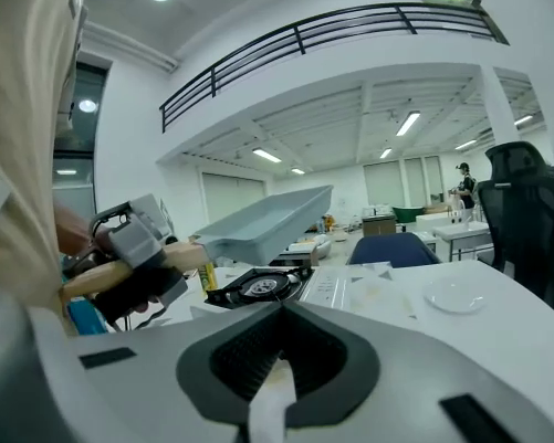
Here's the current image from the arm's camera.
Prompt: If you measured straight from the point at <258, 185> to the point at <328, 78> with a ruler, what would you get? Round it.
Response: 4.9 m

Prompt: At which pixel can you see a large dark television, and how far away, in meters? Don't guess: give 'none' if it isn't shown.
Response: none

